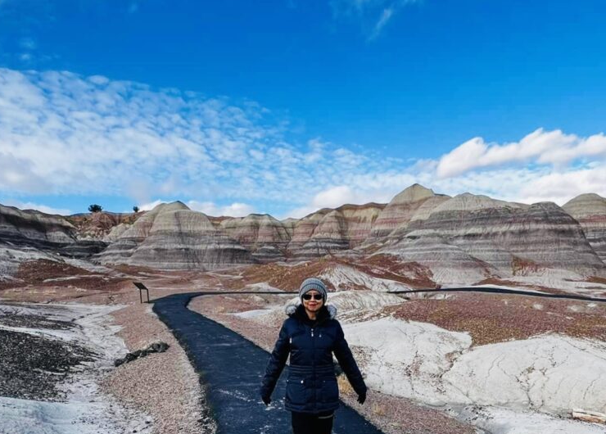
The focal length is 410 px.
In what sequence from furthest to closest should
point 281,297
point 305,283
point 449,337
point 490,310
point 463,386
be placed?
point 281,297 → point 490,310 → point 449,337 → point 463,386 → point 305,283

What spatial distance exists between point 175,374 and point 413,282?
53.5 meters

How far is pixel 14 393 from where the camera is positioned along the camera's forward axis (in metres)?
10.4

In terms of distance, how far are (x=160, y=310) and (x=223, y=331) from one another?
1226 centimetres

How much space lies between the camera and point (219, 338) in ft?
63.2

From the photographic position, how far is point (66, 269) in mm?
74261

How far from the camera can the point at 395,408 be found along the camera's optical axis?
985cm

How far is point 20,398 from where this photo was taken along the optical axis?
9.97m

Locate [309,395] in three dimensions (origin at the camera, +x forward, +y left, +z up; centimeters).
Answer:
(477, -8, -213)

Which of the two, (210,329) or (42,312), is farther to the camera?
(42,312)

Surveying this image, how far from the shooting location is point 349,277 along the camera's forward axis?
5548 cm

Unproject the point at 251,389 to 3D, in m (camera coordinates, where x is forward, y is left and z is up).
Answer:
(10.44, 1.30, -4.46)

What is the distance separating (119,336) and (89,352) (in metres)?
6.44

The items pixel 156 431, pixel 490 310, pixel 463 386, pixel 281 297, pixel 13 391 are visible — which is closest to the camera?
pixel 156 431

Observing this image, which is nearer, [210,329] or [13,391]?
[13,391]

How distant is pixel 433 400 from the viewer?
15405 mm

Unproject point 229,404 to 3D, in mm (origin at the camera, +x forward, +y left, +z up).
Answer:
(9164, 1636, -4266)

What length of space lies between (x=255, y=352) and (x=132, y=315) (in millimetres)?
17848

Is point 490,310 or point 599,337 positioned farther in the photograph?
point 490,310

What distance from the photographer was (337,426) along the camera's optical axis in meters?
7.87

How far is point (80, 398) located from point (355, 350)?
1272 cm

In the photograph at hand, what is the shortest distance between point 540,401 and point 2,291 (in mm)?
59207

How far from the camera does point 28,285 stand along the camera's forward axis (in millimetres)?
59810
